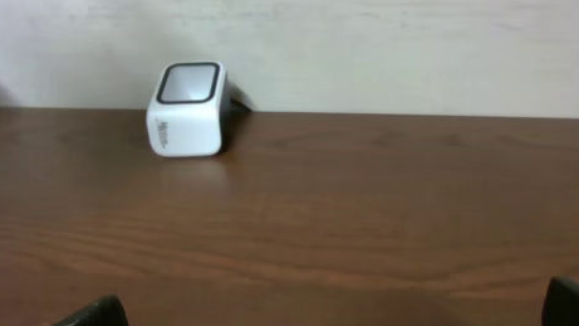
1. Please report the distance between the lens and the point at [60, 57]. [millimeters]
approx. 637 mm
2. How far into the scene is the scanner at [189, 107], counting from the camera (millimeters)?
approx. 486 mm
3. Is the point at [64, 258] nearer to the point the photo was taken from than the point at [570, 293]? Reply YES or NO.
NO
